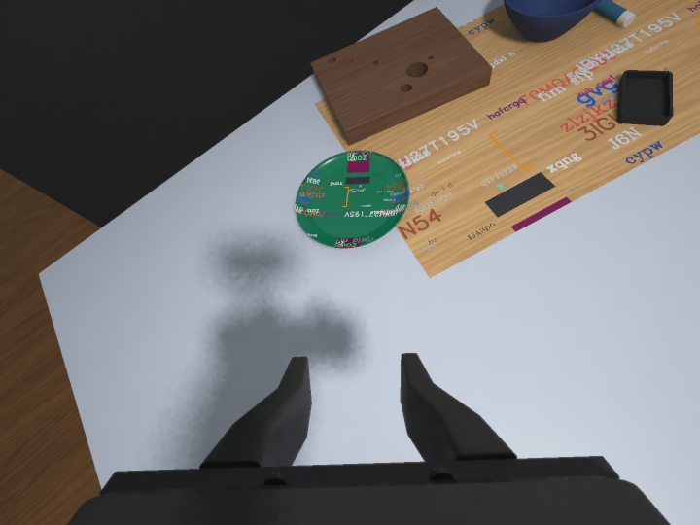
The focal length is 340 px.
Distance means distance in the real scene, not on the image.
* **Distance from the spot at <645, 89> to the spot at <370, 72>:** 0.32 metres
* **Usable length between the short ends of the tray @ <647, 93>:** 0.07 metres
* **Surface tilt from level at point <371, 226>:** 2°
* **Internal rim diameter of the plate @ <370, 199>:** 0.13 metres
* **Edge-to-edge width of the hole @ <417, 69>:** 0.03 metres
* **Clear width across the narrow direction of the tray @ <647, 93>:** 0.04 metres
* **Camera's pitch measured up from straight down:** 27°
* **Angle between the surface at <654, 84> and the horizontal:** 1°
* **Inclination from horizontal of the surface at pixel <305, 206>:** 22°
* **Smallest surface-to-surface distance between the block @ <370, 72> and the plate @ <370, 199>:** 0.02 metres
